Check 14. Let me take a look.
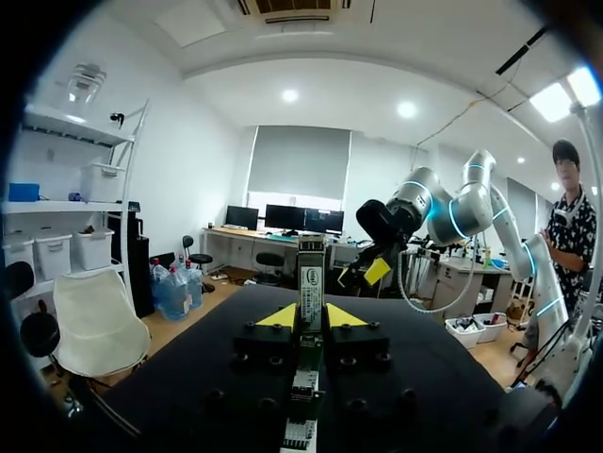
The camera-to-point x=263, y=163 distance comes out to 3.24 metres.
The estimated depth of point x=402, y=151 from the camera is 2.95 metres.
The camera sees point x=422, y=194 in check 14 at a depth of 0.40 metres.
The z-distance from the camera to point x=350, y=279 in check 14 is 0.38 metres.
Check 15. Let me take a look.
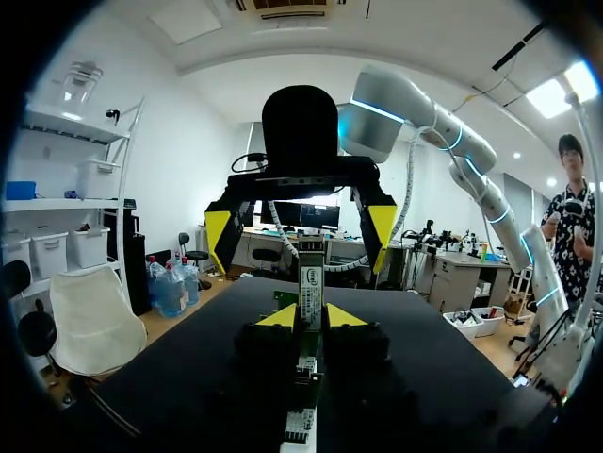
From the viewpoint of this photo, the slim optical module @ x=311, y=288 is 0.11 metres away.
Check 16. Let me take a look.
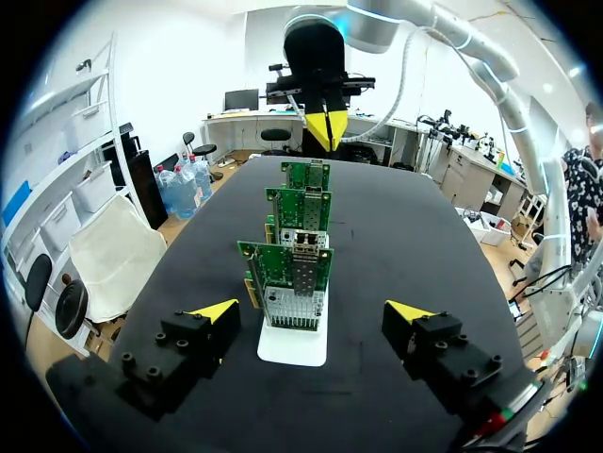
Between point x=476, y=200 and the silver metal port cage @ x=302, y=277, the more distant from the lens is point x=476, y=200.
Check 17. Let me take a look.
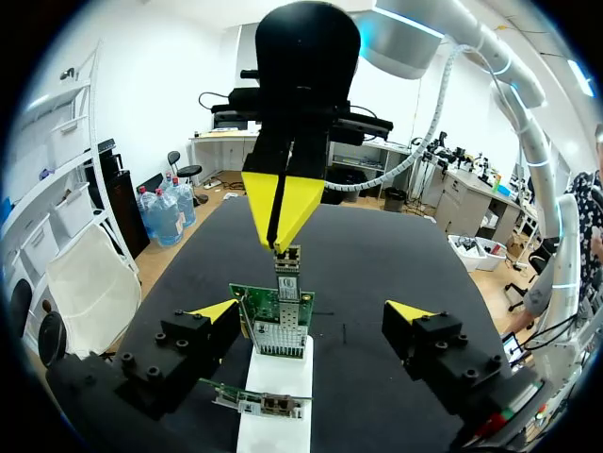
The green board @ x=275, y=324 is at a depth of 0.16 metres.
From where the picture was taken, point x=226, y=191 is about 2.46 metres away.
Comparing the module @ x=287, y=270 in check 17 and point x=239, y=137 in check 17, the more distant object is point x=239, y=137 in check 17.
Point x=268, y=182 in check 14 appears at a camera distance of 3.25 metres.
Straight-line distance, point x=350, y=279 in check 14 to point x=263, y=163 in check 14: 3.25 metres.
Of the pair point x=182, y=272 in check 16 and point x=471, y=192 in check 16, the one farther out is point x=471, y=192 in check 16.
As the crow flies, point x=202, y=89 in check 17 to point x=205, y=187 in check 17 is 1.50 metres.
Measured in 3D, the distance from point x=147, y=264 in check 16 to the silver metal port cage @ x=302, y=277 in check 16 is 1.00 metres.
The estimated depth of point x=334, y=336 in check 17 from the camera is 0.26 metres.
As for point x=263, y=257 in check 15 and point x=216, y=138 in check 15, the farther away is point x=216, y=138 in check 15.
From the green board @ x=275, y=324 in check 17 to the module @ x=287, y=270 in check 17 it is 0.07 metres.
